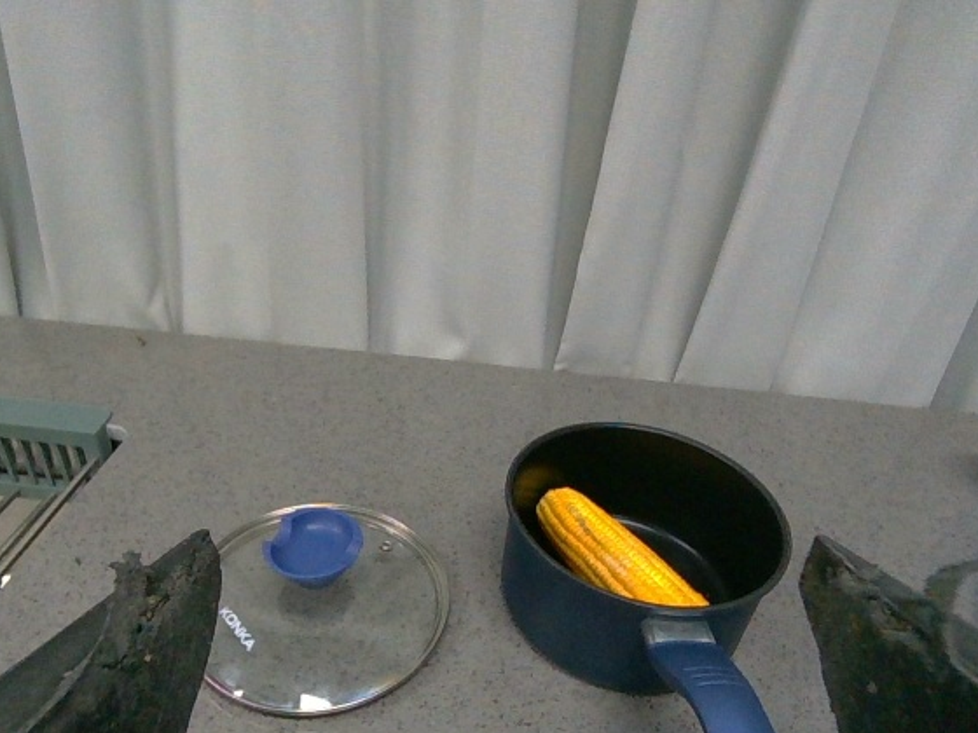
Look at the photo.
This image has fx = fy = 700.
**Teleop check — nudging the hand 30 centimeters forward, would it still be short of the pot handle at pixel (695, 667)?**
Nope

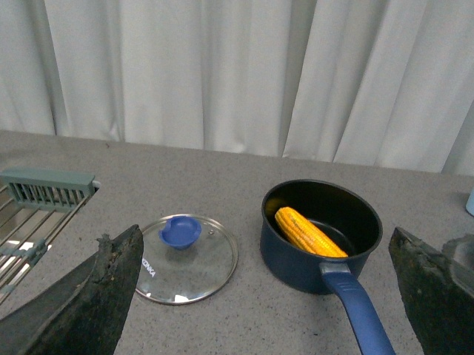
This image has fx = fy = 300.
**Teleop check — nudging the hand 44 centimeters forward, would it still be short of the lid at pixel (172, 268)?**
Nope

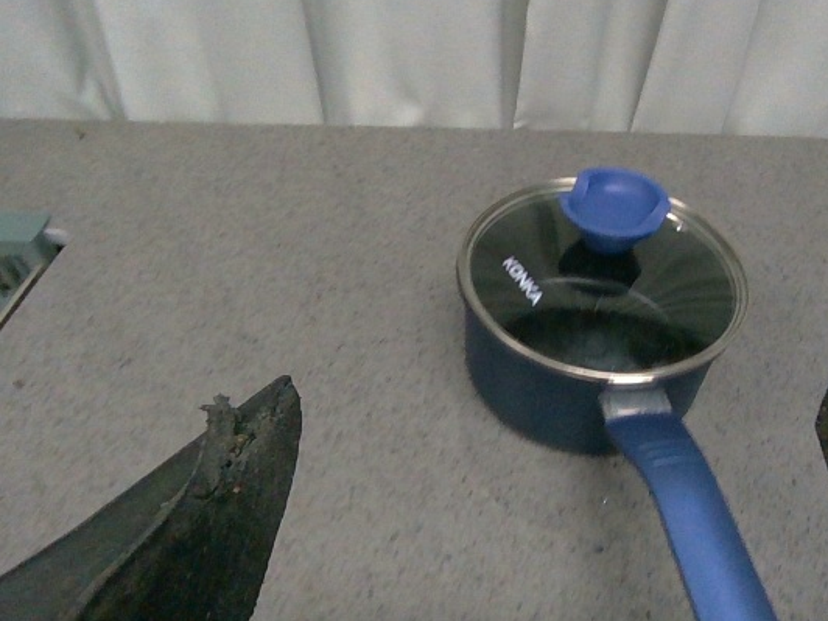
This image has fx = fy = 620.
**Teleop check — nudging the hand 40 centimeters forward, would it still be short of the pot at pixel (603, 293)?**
Nope

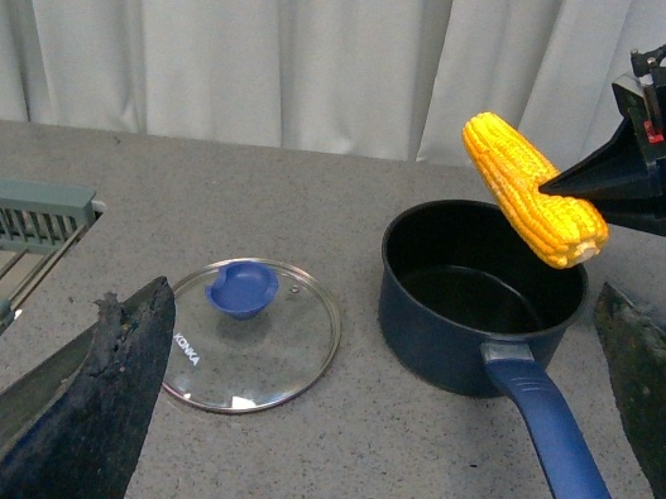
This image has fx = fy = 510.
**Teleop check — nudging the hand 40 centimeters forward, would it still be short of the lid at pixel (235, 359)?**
Nope

